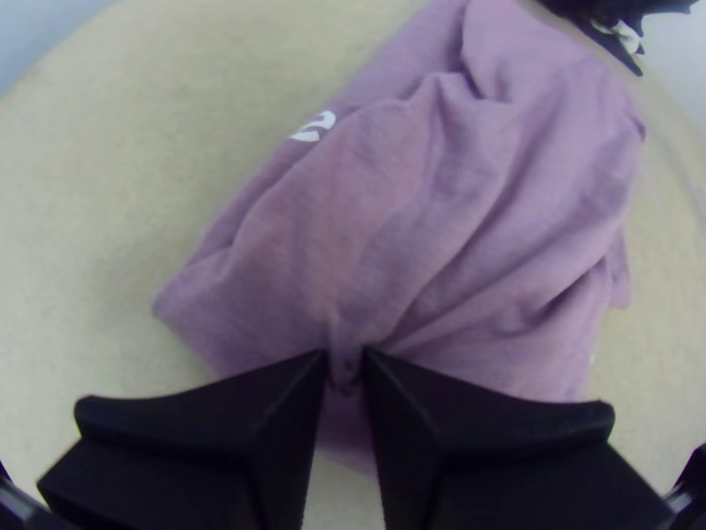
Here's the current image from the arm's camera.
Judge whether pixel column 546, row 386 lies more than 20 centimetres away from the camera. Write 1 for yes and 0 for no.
0
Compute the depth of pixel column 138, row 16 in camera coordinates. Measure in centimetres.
Roughly 14.6 centimetres
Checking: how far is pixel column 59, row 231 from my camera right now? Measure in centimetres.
Roughly 10.6 centimetres
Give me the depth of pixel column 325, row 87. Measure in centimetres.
Roughly 14.6 centimetres
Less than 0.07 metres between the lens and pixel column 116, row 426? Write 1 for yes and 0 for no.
1
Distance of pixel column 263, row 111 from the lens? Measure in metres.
Roughly 0.137 metres
